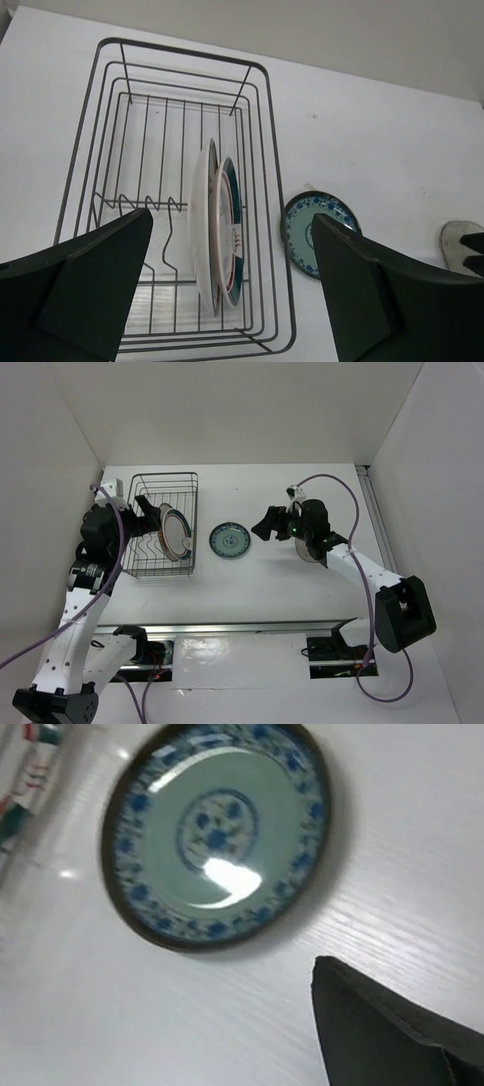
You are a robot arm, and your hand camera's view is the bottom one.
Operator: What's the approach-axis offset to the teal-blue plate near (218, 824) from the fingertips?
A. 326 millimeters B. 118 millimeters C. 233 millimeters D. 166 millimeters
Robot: D
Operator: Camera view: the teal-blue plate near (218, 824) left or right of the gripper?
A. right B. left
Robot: A
